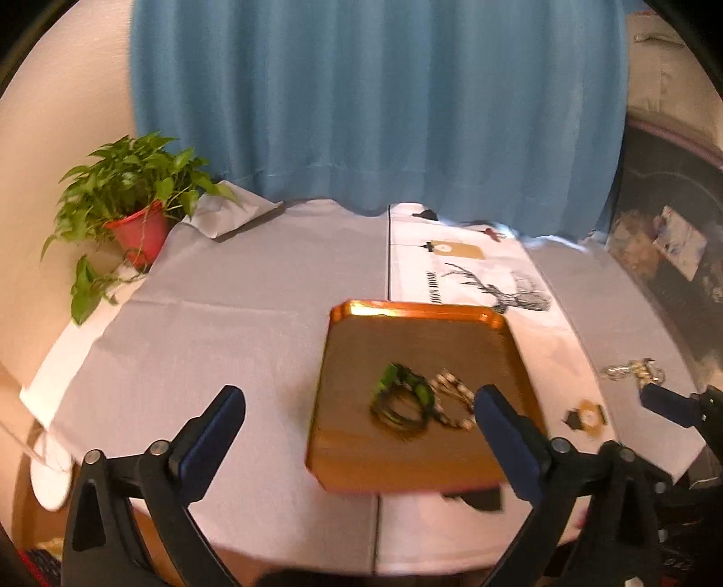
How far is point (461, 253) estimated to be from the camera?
0.531 m

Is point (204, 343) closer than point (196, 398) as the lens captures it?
No

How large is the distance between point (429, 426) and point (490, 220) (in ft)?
1.764

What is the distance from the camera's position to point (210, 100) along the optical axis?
1.469ft

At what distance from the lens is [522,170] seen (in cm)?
49.0

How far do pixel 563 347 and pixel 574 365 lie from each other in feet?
0.114

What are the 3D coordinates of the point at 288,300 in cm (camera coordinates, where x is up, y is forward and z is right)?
(1.0, 42.0, -10.9)

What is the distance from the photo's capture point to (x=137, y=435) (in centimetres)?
23.1

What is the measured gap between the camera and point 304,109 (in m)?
0.500

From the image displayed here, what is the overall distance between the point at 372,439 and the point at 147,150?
0.635 metres

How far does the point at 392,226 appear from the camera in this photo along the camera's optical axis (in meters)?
0.614

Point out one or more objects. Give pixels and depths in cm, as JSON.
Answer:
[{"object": "table", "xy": [217, 325], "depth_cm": 37.6}, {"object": "potted plant", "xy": [135, 211], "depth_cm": 41.0}, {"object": "blue curtain", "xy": [374, 104], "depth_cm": 45.8}]

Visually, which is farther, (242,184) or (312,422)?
(242,184)

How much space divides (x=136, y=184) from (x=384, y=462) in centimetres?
62.2

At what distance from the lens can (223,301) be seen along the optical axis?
16.37 inches

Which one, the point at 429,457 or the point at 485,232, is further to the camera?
the point at 485,232

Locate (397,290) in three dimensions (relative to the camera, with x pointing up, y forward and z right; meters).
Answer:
(0.026, 0.441, 0.061)

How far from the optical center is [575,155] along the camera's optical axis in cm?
43.9
